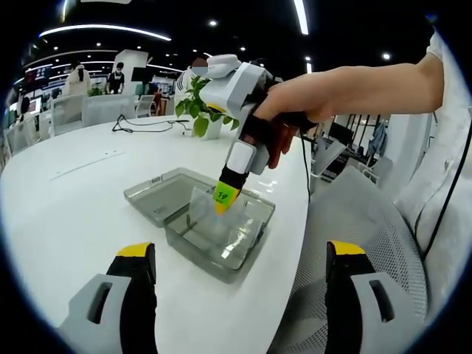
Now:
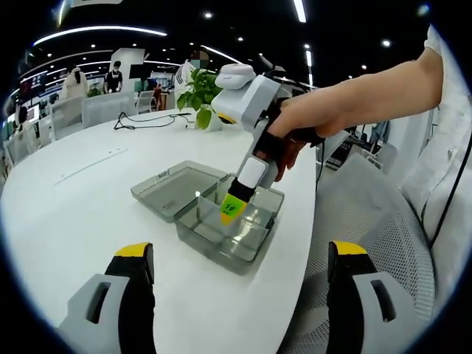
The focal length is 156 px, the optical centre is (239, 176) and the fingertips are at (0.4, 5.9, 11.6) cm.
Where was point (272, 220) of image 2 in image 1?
[261, 230]
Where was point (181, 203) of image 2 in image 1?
[172, 208]
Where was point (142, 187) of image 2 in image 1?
[135, 191]
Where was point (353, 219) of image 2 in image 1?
[346, 232]
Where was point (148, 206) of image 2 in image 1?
[140, 209]
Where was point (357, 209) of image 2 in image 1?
[349, 222]
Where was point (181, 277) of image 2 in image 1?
[168, 281]
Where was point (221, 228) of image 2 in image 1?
[210, 236]
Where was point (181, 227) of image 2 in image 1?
[171, 232]
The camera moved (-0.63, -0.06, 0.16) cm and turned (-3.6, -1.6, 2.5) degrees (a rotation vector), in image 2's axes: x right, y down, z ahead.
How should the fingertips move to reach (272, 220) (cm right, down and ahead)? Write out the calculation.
In image 1: (261, 230)
Lens distortion: small
Without the rotation = (261, 230) rotated by (3.6, 1.6, -2.5) degrees = (267, 218)
Disparity in x = 267 − 272 = -5 px, too small to triangulate
Depth ≈ 21.8 cm
Right of the camera ≈ 4.9 cm
Down from the camera ≈ 6.6 cm
From the fingertips = (right, down, depth) − fingertips = (4.9, 6.6, 21.8) − (0.4, 5.9, 11.6) = (4.5, 0.7, 10.2) cm
Between the fingers? no
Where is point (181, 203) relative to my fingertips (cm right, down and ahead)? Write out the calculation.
In image 1: (172, 208)
Lens distortion: small
Without the rotation = (172, 208) rotated by (3.6, 1.6, -2.5) degrees = (179, 200)
Disparity in y = 200 − 203 = -3 px, too small to triangulate
Depth ≈ 23.3 cm
Right of the camera ≈ -9.1 cm
Down from the camera ≈ 4.3 cm
From the fingertips = (right, down, depth) − fingertips = (-9.1, 4.3, 23.3) − (0.4, 5.9, 11.6) = (-9.5, -1.6, 11.7) cm
Between the fingers? no
